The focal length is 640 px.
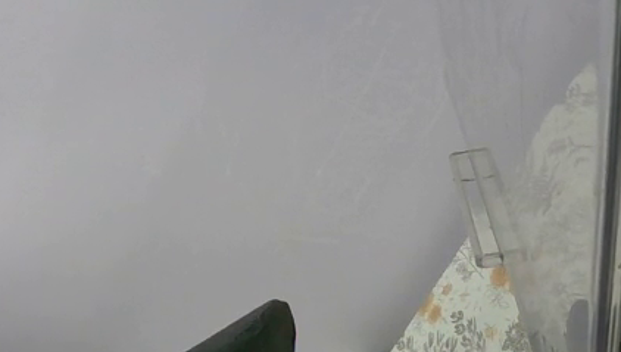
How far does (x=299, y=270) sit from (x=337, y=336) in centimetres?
13.0

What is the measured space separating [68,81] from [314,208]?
1.055ft

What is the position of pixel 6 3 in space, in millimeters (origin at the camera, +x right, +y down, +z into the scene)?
(-311, -178, 759)

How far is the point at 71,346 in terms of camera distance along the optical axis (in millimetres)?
916

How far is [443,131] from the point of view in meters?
0.854

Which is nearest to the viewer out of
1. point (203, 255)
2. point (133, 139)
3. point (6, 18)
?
point (6, 18)

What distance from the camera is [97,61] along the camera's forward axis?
78.8 centimetres

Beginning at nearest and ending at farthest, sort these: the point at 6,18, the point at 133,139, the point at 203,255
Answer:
the point at 6,18 < the point at 133,139 < the point at 203,255

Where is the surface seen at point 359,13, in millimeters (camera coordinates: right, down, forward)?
(63, -195, 792)

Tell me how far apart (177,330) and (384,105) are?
1.393ft

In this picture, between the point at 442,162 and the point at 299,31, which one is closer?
the point at 299,31

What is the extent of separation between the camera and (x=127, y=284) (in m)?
0.890

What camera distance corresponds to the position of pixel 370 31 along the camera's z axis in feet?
2.626

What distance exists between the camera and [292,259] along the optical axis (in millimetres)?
901

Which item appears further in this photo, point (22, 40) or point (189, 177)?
point (189, 177)

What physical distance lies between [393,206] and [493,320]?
235mm

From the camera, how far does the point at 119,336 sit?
3.008ft

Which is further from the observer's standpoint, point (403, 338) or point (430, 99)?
point (403, 338)

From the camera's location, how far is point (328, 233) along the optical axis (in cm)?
89.2

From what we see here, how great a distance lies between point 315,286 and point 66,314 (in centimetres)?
32.4

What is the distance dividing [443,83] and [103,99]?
1.343 ft

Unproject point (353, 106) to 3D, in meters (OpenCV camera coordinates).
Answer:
(0.059, -0.088, 0.832)

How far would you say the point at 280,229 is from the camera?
2.897ft
